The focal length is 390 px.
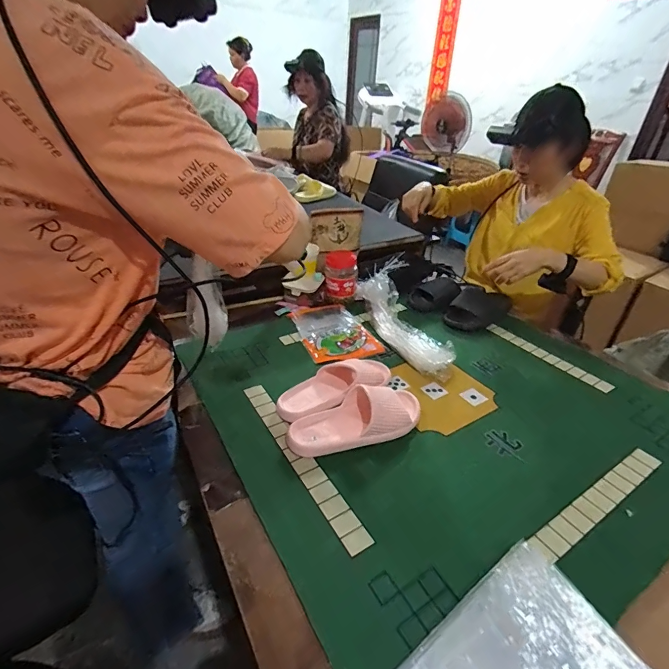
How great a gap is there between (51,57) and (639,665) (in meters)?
0.847

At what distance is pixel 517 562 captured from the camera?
0.495 metres

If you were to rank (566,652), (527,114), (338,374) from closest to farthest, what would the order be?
1. (566,652)
2. (338,374)
3. (527,114)

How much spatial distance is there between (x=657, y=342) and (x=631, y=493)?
635mm

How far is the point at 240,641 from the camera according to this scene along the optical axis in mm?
943

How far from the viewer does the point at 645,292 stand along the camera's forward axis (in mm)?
1581

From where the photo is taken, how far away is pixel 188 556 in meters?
1.052

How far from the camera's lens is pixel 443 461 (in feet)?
2.156

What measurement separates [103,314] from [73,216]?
121mm

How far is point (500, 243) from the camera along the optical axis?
1214 mm

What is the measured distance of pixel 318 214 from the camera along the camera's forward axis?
1108 millimetres

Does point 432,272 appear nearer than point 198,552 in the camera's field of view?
No

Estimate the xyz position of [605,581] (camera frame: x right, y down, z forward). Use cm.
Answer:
(34.7, 31.7, 50.1)

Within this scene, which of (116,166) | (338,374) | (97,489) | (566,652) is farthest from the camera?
(338,374)

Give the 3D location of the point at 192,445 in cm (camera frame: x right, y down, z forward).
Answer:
(-24.9, 19.5, 68.6)

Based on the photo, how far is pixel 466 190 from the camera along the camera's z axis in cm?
129.2

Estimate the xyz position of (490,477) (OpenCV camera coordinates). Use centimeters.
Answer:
(25.5, 23.4, 63.9)

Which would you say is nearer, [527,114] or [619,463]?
[619,463]

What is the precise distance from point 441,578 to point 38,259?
608mm

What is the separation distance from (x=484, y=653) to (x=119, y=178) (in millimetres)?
632

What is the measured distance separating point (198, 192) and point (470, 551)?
55.2cm

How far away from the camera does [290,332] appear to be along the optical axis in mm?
985
